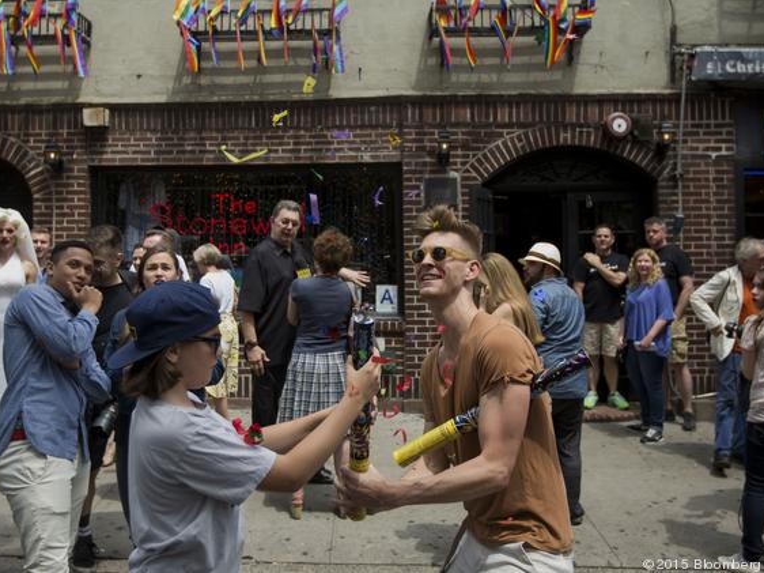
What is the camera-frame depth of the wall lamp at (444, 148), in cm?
875.8
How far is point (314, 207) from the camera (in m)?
9.055
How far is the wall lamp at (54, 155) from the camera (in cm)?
894.5
